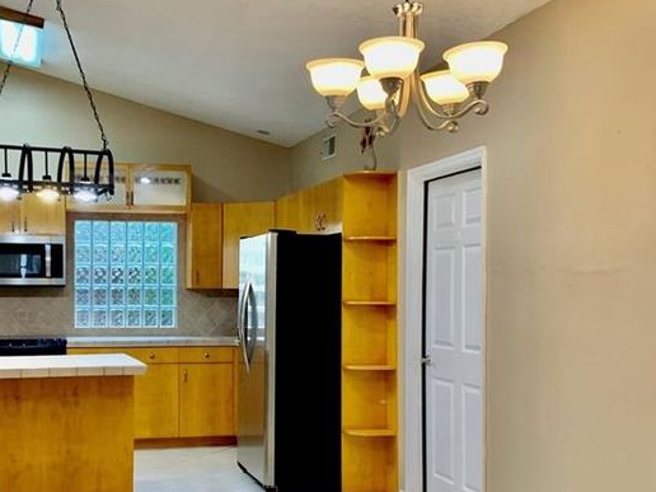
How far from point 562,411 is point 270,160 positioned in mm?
4404

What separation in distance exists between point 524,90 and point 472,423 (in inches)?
71.8

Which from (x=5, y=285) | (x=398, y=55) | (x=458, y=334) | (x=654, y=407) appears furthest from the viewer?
(x=5, y=285)

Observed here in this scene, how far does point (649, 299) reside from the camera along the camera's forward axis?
9.81 ft

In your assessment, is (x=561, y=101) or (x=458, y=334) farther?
(x=458, y=334)

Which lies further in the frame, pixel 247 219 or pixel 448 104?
pixel 247 219

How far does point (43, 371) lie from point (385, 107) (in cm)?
262

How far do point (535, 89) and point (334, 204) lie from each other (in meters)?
1.82

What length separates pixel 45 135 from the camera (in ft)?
21.4

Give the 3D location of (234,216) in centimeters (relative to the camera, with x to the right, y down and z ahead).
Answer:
(-85, -26, 671)

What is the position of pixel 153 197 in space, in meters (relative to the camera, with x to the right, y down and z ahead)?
(-1.56, -0.43, 6.58)

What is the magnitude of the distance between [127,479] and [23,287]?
2.82 meters

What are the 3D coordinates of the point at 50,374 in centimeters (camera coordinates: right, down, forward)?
(-156, 72, 403)

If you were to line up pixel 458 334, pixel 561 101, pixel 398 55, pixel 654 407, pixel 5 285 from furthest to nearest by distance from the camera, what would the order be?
pixel 5 285, pixel 458 334, pixel 561 101, pixel 654 407, pixel 398 55

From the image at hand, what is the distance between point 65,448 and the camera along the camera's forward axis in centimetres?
421

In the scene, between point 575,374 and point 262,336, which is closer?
point 575,374

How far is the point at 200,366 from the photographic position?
252 inches

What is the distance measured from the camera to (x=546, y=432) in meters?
3.54

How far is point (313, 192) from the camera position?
18.5 feet

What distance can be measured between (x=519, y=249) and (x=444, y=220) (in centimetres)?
94

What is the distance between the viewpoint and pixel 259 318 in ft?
17.3

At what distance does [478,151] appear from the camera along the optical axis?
415 centimetres

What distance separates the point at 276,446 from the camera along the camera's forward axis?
196 inches
